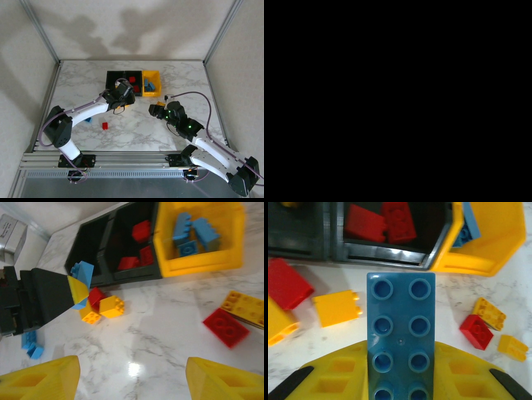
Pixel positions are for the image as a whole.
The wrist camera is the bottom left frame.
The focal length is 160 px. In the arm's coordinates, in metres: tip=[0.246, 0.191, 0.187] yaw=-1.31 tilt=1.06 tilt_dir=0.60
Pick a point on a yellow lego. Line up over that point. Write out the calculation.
Yellow lego: at (243, 305)
Where the gripper would land: (198, 384)
Offset right in the picture: about 0.080 m
Offset up in the picture: about 0.089 m
Picture right, in the arm's axes = (cos(yaw), sin(yaw)) = (cos(-1.31), sin(-1.31)) = (0.258, -0.966)
Picture up, in the arm's axes = (-sin(yaw), cos(yaw)) = (0.966, 0.258)
Move = offset right * picture right + offset up * picture up = 0.080 * (0.258, -0.966) + 0.089 * (0.966, 0.258) = (0.107, -0.054) m
New position = tip + move = (0.246, 0.191) + (0.107, -0.054) = (0.353, 0.137) m
Length of the move = sqrt(0.107^2 + (-0.054)^2) = 0.120 m
Lined up to begin with (within 0.02 m)? 0.120 >= 0.02, so no
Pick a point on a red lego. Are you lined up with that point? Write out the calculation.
Red lego: at (226, 326)
Where the gripper would land: (198, 384)
Offset right in the picture: about 0.053 m
Offset up in the picture: about 0.067 m
Picture right, in the arm's axes = (cos(yaw), sin(yaw)) = (cos(-1.31), sin(-1.31)) = (0.258, -0.966)
Picture up, in the arm's axes = (-sin(yaw), cos(yaw)) = (0.966, 0.258)
Move = offset right * picture right + offset up * picture up = 0.053 * (0.258, -0.966) + 0.067 * (0.966, 0.258) = (0.078, -0.034) m
New position = tip + move = (0.246, 0.191) + (0.078, -0.034) = (0.324, 0.157) m
Length of the move = sqrt(0.078^2 + (-0.034)^2) = 0.085 m
Lined up (within 0.02 m)? 0.085 >= 0.02, so no
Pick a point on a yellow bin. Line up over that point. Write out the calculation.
Yellow bin: at (198, 264)
Where the gripper would land: (198, 384)
Offset right in the picture: about 0.040 m
Offset up in the picture: about 0.167 m
Picture right, in the arm's axes = (cos(yaw), sin(yaw)) = (cos(-1.31), sin(-1.31)) = (0.258, -0.966)
Picture up, in the arm's axes = (-sin(yaw), cos(yaw)) = (0.966, 0.258)
Move = offset right * picture right + offset up * picture up = 0.040 * (0.258, -0.966) + 0.167 * (0.966, 0.258) = (0.172, 0.004) m
New position = tip + move = (0.246, 0.191) + (0.172, 0.004) = (0.418, 0.195) m
Length of the move = sqrt(0.172^2 + 0.004^2) = 0.172 m
Lined up to begin with (within 0.02 m)? 0.172 >= 0.02, so no
